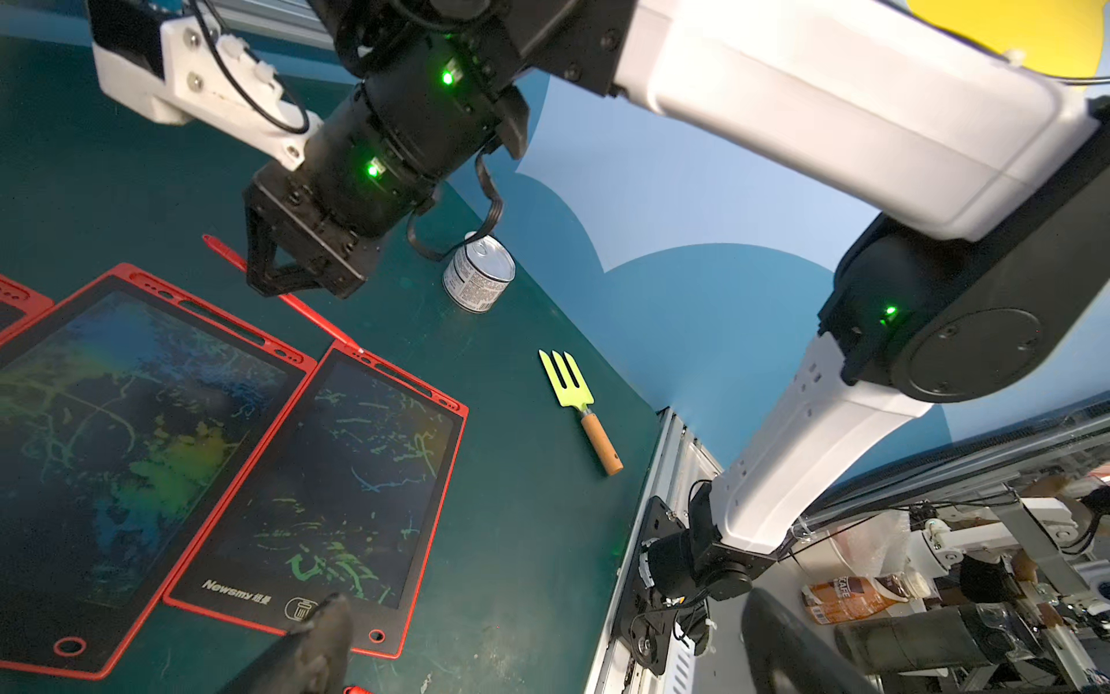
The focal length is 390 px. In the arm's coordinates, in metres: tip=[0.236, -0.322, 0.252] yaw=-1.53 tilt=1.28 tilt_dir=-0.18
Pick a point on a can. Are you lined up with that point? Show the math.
Can: at (480, 273)
Where the gripper would land, going straight down: (319, 691)
Offset right in the image ≈ 0.028 m
Offset up in the image ≈ 0.361 m
Image right, in the arm's axes = (cos(yaw), sin(yaw)) = (cos(-1.53), sin(-1.53)) = (0.041, -0.999)
Image up, in the arm's axes = (-sin(yaw), cos(yaw)) = (0.999, 0.041)
Move = offset right × image right + offset up × image up = 0.028 × (0.041, -0.999) + 0.361 × (0.999, 0.041) = (0.362, -0.013) m
Goal = tip + move = (0.236, -0.322) + (0.362, -0.013) = (0.598, -0.335) m
Length of the move = √(0.362² + (-0.013)²) = 0.362 m
Lined up (within 0.02 m)? 0.362 ≥ 0.02, so no
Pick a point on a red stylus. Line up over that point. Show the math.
Red stylus: at (321, 324)
Where the gripper would land, going straight down: (319, 691)
Offset right in the image ≈ -0.091 m
Offset up in the image ≈ 0.245 m
Image right, in the arm's axes = (cos(yaw), sin(yaw)) = (cos(-1.53), sin(-1.53)) = (0.041, -0.999)
Image up, in the arm's axes = (-sin(yaw), cos(yaw)) = (0.999, 0.041)
Move = offset right × image right + offset up × image up = -0.091 × (0.041, -0.999) + 0.245 × (0.999, 0.041) = (0.241, 0.101) m
Goal = tip + move = (0.236, -0.322) + (0.241, 0.101) = (0.477, -0.221) m
Length of the move = √(0.241² + 0.101²) = 0.261 m
Lined up before the move (within 0.02 m)? 0.261 ≥ 0.02, so no
